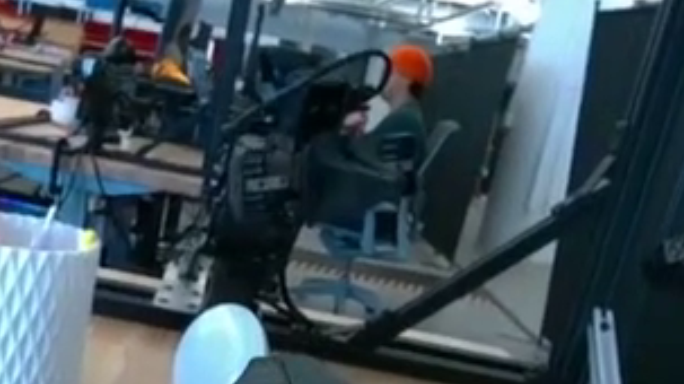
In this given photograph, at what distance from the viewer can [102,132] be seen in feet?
7.107

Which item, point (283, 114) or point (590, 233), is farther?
point (590, 233)

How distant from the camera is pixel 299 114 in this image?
625 mm

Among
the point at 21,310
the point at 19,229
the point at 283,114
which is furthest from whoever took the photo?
the point at 283,114

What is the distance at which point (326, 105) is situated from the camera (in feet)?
2.065

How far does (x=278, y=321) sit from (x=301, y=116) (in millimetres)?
261

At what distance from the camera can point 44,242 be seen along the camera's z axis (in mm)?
547

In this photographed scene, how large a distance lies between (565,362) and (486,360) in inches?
3.17

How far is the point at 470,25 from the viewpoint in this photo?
512.1 centimetres

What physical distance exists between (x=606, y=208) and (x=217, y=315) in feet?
1.438

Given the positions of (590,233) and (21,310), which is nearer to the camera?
(21,310)

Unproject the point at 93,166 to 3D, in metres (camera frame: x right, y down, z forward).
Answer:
(-0.715, -0.078, 2.044)

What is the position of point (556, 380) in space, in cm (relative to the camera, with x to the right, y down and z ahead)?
(22.3, 20.0, 80.1)

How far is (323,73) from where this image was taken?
0.618m

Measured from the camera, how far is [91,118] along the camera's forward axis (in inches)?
84.06

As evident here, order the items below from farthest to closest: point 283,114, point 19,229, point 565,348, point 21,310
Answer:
point 565,348 > point 283,114 > point 19,229 > point 21,310

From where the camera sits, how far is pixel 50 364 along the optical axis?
0.489 m

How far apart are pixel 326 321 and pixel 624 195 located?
32.6 cm

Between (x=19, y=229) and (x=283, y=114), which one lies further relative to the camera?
(x=283, y=114)

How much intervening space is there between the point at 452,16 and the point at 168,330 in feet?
15.284

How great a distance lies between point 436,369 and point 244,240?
24.3cm

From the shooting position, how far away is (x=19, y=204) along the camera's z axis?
6.998ft

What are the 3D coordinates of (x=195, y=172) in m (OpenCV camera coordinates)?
(-0.444, -0.058, 2.179)
